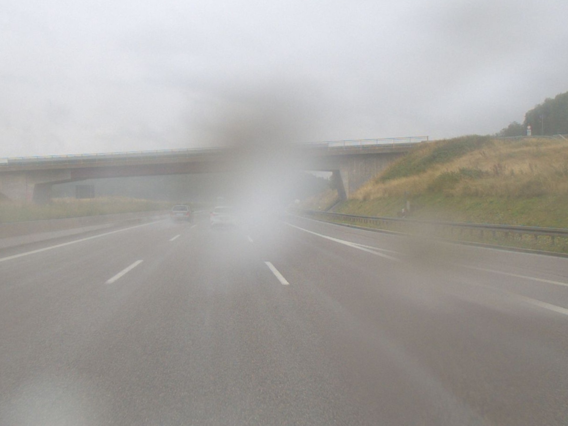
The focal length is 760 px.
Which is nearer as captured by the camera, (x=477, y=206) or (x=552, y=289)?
(x=552, y=289)

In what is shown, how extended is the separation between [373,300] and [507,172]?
130ft

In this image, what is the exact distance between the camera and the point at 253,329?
30.4 ft

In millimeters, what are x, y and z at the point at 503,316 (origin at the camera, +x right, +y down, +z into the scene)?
(3075, 1389, 10901)

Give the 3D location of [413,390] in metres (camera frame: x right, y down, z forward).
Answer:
(1.08, 1.41, 6.44)

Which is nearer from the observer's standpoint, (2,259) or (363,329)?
(363,329)

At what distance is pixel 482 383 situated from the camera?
6.71m

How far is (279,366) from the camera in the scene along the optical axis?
730 cm

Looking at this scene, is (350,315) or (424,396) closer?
(424,396)

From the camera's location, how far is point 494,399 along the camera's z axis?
245 inches

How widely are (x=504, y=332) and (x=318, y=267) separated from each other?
9873 mm

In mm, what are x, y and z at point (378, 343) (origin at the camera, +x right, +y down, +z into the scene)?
(1068, 1415, 8735)

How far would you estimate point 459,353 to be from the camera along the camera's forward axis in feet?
26.9

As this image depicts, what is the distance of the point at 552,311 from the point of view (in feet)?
38.9

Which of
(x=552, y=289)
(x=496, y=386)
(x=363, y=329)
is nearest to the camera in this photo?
(x=496, y=386)

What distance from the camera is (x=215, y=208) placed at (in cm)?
4495

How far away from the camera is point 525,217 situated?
126 ft

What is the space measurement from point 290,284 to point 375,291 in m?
1.82

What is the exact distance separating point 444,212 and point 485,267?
31.2m

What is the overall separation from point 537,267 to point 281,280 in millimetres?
7642

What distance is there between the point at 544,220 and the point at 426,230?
7966 mm

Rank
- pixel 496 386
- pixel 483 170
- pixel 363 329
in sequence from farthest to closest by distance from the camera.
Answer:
pixel 483 170 > pixel 363 329 > pixel 496 386

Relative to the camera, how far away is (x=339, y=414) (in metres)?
5.68
